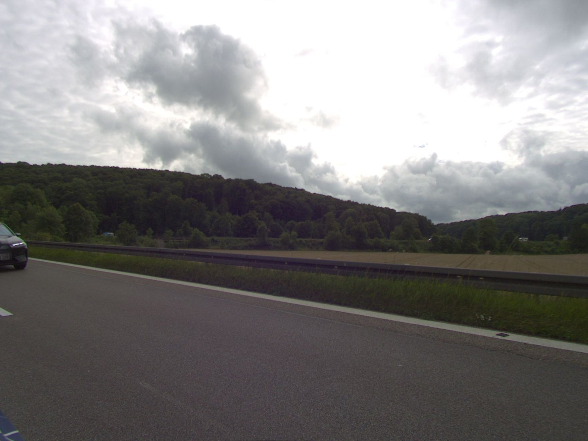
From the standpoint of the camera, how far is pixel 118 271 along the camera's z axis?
11854 mm

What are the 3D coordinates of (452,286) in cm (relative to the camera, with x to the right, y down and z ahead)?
(247, 100, 593)

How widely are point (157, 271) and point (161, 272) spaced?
28 cm

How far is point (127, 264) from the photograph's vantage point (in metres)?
11.8

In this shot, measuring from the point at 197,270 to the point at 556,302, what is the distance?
298 inches

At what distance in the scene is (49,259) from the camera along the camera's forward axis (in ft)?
52.1

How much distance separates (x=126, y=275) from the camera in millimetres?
11048

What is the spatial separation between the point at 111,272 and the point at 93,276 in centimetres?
74

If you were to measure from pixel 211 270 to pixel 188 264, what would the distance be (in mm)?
997

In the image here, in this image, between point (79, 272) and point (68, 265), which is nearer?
point (79, 272)

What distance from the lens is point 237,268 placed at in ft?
31.1

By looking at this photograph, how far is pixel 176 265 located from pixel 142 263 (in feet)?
6.09

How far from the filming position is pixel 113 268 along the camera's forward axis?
12.3m

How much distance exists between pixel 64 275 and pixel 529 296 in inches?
469

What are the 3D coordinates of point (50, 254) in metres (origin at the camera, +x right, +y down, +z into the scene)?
(-11.25, 1.49, 16.25)

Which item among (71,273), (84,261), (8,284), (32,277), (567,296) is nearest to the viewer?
(567,296)

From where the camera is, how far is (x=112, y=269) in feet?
40.0

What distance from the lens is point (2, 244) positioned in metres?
13.7

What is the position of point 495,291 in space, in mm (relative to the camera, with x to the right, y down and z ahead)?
(3017, 1027, 5714)

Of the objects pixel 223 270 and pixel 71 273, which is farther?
pixel 71 273

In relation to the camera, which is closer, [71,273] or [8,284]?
[8,284]

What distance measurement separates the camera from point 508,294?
5656mm

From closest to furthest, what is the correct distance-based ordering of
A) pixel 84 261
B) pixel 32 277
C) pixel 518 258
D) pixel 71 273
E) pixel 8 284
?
1. pixel 518 258
2. pixel 8 284
3. pixel 32 277
4. pixel 71 273
5. pixel 84 261
